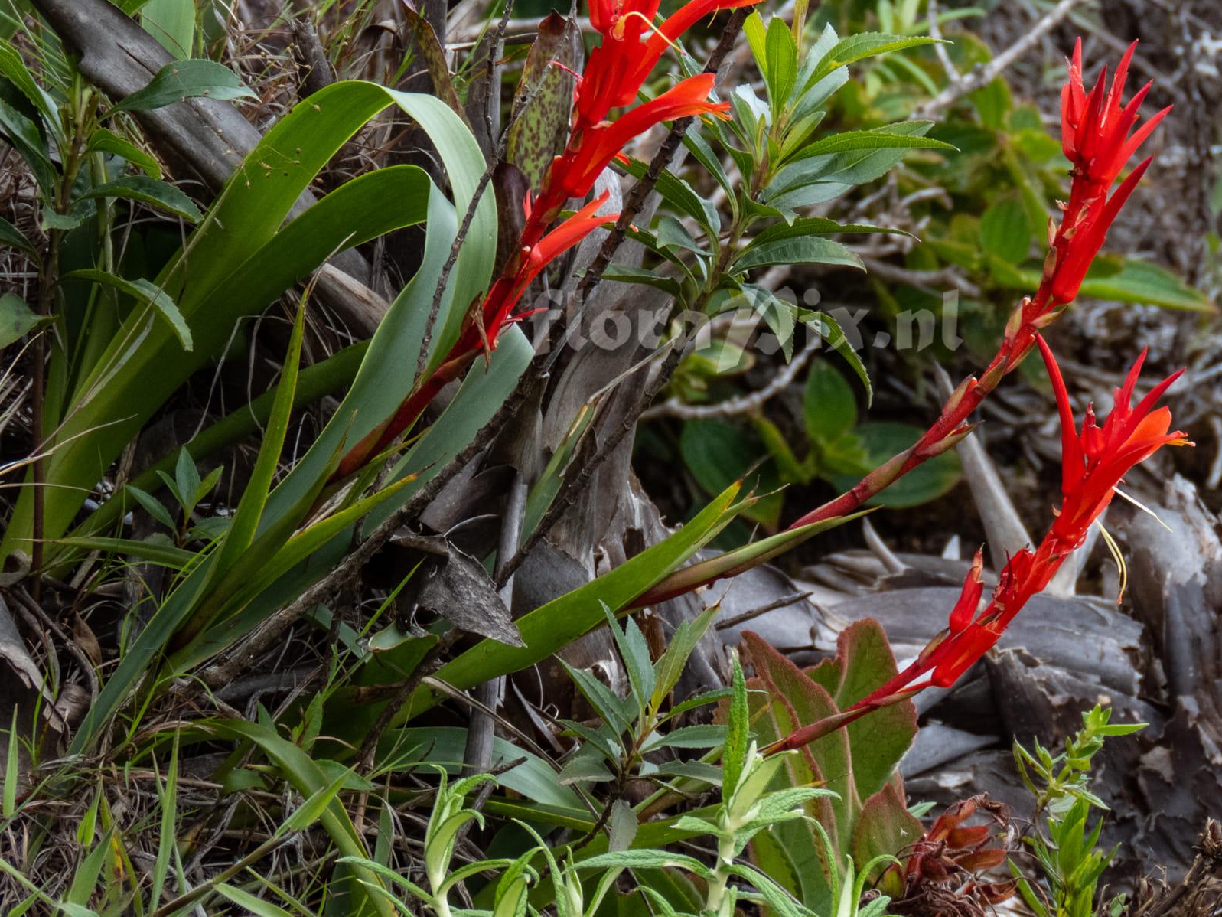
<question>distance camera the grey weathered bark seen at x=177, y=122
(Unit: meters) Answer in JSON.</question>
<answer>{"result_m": 0.683}</answer>
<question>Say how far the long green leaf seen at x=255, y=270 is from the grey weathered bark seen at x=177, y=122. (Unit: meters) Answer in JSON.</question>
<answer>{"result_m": 0.066}</answer>
